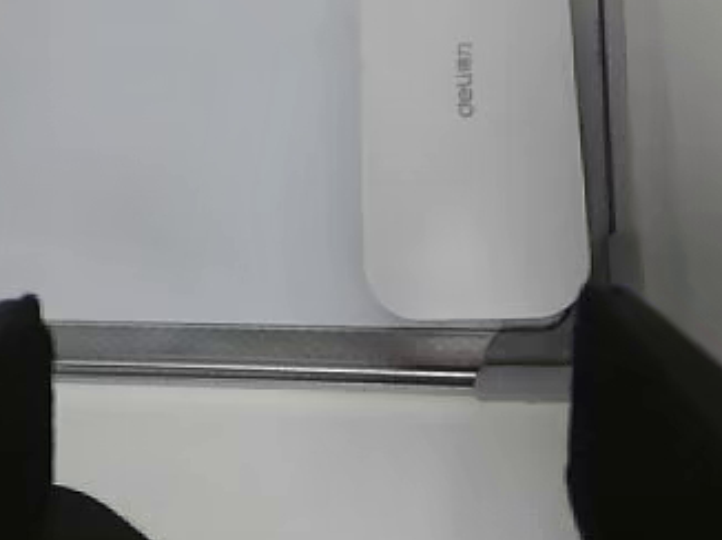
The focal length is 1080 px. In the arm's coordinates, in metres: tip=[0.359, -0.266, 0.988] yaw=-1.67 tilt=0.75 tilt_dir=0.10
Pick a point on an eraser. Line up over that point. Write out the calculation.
Eraser: pixel (466, 140)
Where the gripper would land: (425, 431)
Offset right in the image ≈ 0.017 m
Offset up in the image ≈ 0.080 m
Image right, in the arm's axes = (cos(yaw), sin(yaw)) = (cos(-1.67), sin(-1.67)) = (-0.099, -0.995)
Image up, in the arm's axes = (-sin(yaw), cos(yaw)) = (0.995, -0.099)
Move = offset right × image right + offset up × image up = 0.017 × (-0.099, -0.995) + 0.080 × (0.995, -0.099) = (0.078, -0.025) m
Goal = tip + move = (0.359, -0.266) + (0.078, -0.025) = (0.437, -0.291) m
Distance to move = √(0.078² + (-0.025)²) = 0.082 m
Already lined up (within 0.02 m)? 0.082 ≥ 0.02, so no
